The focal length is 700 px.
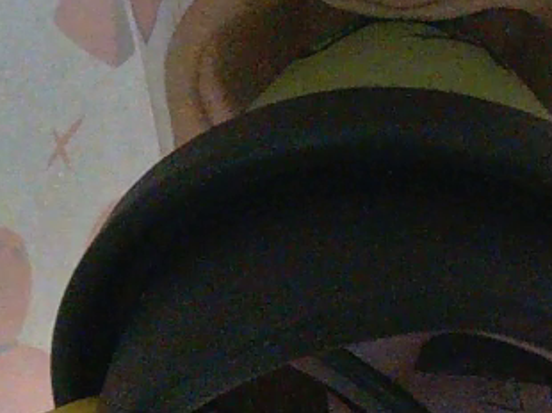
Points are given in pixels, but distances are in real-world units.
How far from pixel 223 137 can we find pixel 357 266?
2.3cm

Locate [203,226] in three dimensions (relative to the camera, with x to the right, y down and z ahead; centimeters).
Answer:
(-0.8, 0.2, 7.9)

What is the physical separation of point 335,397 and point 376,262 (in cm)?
1.7

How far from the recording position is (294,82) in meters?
0.110

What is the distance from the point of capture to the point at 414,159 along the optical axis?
0.235 ft

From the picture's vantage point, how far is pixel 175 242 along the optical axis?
0.081 metres

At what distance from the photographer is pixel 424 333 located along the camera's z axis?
6.6 centimetres

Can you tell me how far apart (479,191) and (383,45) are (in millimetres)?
59

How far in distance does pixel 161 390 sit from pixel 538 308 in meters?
0.036

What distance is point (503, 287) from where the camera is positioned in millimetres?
62

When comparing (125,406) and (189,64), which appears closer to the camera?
(125,406)

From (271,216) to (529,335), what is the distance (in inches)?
1.14

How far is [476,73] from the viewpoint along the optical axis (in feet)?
0.350

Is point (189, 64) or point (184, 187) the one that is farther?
point (189, 64)

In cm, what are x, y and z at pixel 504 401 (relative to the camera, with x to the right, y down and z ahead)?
(2.3, 2.0, 6.9)

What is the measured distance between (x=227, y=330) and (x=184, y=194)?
0.017 m

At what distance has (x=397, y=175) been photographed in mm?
73

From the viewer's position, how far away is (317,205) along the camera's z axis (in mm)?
73

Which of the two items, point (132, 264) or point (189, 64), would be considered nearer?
point (132, 264)

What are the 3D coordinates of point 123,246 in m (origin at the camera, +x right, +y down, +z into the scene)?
(-0.017, 0.004, 0.081)

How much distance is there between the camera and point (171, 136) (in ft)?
0.529
